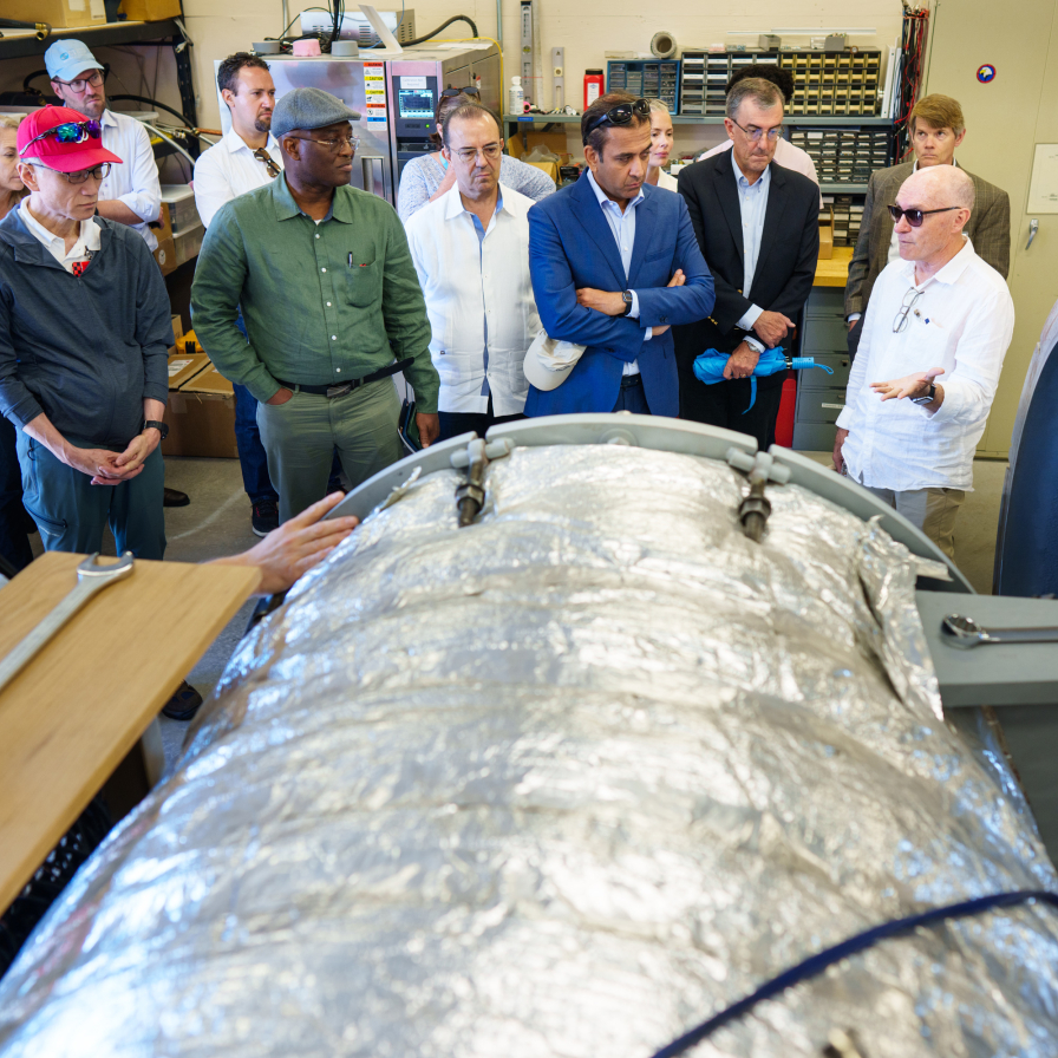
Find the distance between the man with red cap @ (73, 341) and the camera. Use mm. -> 3360 mm.
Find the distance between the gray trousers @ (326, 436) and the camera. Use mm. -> 3725 mm.
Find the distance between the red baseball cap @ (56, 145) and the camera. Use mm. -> 3228 mm.
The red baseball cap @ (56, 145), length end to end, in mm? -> 242 mm.
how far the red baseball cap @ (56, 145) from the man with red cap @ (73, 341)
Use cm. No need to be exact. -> 46 cm.
